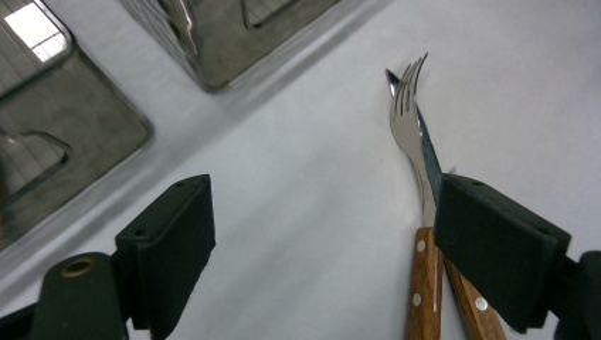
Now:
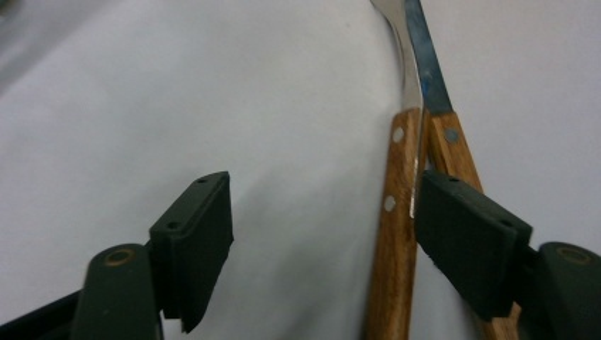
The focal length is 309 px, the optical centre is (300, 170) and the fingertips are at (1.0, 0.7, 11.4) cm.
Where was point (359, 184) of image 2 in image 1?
[391, 282]
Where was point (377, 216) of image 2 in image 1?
[406, 308]
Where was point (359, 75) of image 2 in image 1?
[390, 198]
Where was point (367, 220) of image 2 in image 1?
[399, 311]
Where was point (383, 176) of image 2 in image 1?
[410, 277]
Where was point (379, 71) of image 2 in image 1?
[404, 195]
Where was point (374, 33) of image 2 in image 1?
[401, 167]
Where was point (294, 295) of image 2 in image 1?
out of view
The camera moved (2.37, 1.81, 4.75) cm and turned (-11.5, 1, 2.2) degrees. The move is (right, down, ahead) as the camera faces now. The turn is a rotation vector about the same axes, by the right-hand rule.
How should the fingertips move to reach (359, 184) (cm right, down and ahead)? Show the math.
In image 1: (391, 282)
Lens distortion: small
Without the rotation = (391, 282) rotated by (11.5, -1, -2.2) degrees = (384, 212)
Parallax in y = 212 - 184 = 28 px
Pixels from centre = 212 - 170 = 42 px
Depth = (focal length × move down - pixels from centre × move ahead) / parallax = (309 × 1.81 - 42 × 4.75) / 28 = (559.29 - 199.5) / 28 = 359.79 / 28 = 12.8 cm
Right of the camera = (x - centre x) × depth / focal length = (359 - 300) × 12.8 / 309 = 2.4 cm
Down from the camera = (y - centre y) × depth / focal length = (184 - 170) × 12.8 / 309 = 0.6 cm
From the fingertips = (right, down, depth) - fingertips = (2.4, 0.6, 12.8) - (1.0, 0.7, 11.4) = (1.4, -0.1, 1.4) cm
Would closing now pinch that exact spot? maybe
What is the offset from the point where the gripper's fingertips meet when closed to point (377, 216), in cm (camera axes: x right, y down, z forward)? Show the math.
In image 1: (406, 308)
Lens distortion: small, but the shift is too small to rely on once the turn is undone
Depth by eye ≈ 12.4 cm
Right of the camera = (x - centre x) × depth / focal length = (377 - 300) × 12.4 / 309 = 3.1 cm
Down from the camera = (y - centre y) × depth / focal length = (216 - 170) × 12.4 / 309 = 1.8 cm
From the fingertips = (right, down, depth) - fingertips = (3.1, 1.8, 12.4) - (1.0, 0.7, 11.4) = (2.1, 1.1, 1.0) cm
Would closing now pinch that exact spot? maybe
